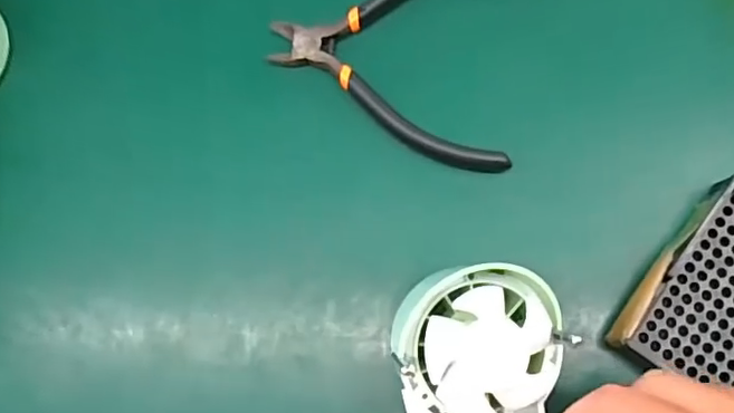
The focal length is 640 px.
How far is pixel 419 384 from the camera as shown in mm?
238

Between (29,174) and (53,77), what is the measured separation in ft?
0.147

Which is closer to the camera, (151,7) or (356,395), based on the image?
(356,395)

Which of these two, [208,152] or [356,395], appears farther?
[208,152]

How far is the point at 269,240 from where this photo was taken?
295 millimetres

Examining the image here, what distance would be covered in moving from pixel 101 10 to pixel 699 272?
289 millimetres

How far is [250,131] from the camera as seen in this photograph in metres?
0.305

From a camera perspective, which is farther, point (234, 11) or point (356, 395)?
point (234, 11)

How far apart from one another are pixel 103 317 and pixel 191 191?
6.7cm

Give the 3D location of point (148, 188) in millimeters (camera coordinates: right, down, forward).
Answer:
(-96, -7, 308)

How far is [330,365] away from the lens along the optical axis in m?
0.280

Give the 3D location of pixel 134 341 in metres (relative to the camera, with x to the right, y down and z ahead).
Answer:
(-0.099, 0.060, 0.297)

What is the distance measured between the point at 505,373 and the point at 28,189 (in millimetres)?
228

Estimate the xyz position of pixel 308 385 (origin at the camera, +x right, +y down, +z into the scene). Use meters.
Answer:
(-0.024, 0.078, 0.279)

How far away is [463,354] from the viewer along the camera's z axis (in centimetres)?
22.6

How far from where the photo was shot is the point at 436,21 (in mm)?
306

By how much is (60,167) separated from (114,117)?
0.108 ft

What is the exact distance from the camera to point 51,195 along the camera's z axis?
1.023 ft

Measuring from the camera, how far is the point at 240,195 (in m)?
0.301

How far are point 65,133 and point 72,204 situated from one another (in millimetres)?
32

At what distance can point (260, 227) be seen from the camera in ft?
0.978
